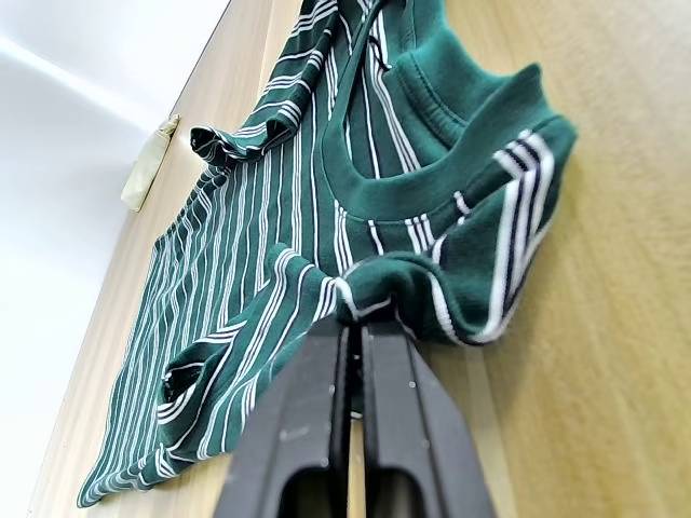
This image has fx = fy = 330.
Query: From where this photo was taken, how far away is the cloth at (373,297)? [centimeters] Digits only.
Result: 8.5
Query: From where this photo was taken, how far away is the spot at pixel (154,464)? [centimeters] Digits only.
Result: 21.8
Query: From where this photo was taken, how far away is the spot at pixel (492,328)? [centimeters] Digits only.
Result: 8.5
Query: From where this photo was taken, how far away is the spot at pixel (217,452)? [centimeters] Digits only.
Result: 16.1
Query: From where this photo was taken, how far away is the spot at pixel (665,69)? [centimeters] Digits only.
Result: 9.1
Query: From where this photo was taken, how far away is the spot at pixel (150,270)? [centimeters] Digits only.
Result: 46.7
